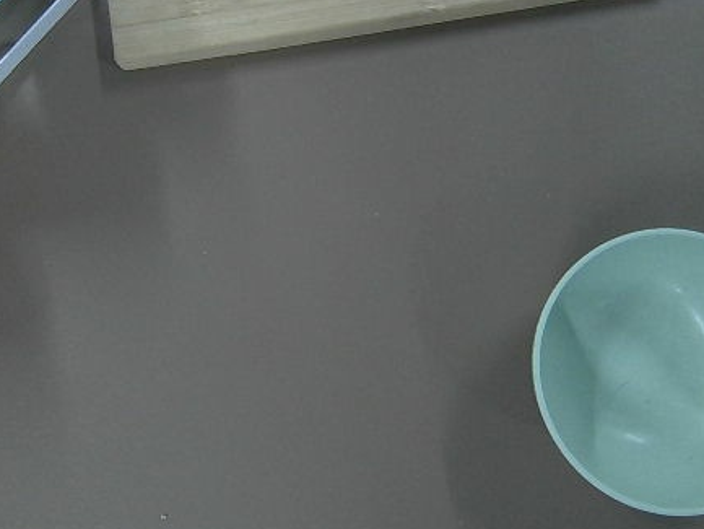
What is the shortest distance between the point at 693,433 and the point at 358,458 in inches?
7.10

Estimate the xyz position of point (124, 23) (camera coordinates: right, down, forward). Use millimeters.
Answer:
(-129, -137, 421)

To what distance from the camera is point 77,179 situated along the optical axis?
42.8cm

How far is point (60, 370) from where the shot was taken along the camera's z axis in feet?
1.369

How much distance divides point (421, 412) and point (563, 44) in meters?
0.228

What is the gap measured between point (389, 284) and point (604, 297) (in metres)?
0.119

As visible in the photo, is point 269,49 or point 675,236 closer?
point 675,236

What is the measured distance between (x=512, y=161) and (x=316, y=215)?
4.62 inches

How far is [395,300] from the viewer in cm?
42.6

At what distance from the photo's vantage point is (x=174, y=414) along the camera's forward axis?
416 millimetres

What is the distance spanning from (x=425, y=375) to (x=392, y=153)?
12.6 centimetres

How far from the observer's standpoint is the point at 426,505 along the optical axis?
1.365ft

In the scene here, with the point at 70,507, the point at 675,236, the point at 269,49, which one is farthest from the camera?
the point at 269,49

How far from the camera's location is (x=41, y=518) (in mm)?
409

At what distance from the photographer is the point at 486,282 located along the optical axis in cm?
43.0

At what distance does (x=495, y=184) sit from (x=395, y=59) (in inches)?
3.67

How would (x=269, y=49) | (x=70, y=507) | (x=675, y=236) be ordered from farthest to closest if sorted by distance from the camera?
1. (x=269, y=49)
2. (x=70, y=507)
3. (x=675, y=236)

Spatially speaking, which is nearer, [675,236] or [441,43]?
[675,236]

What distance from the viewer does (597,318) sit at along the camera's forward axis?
1.404ft

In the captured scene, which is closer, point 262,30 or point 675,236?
point 675,236

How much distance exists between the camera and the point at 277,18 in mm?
423

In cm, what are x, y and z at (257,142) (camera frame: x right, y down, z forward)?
(-5.4, -7.0, 43.3)

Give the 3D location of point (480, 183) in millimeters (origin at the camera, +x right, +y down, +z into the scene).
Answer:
(73, -47, 434)
